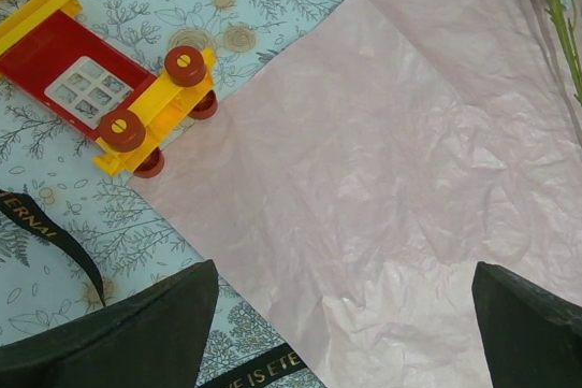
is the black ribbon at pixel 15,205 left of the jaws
Yes

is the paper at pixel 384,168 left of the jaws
No

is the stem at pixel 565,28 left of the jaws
No

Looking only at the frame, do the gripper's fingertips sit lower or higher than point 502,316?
Higher

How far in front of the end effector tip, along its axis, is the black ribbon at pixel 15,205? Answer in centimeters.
13.3 cm

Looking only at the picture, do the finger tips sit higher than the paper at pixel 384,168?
No

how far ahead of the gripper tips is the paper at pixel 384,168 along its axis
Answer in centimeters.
20.8 cm

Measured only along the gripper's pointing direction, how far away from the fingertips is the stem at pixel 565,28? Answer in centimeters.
35.2 cm

